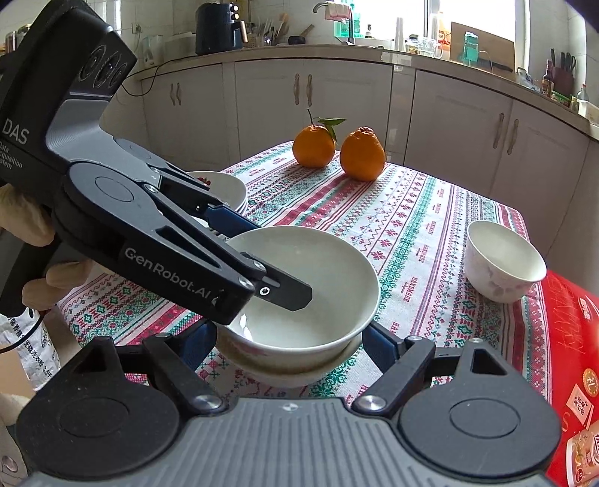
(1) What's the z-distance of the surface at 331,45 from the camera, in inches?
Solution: Maybe 32.7 inches.
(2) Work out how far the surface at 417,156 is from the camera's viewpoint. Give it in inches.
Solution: Close to 37.6 inches.
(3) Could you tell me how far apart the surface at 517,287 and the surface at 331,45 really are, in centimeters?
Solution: Close to 105.1 centimeters.
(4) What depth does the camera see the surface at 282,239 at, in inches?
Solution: The depth is 7.6 inches.
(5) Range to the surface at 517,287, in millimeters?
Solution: Looks like 204 millimeters.
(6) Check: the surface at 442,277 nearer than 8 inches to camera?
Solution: No
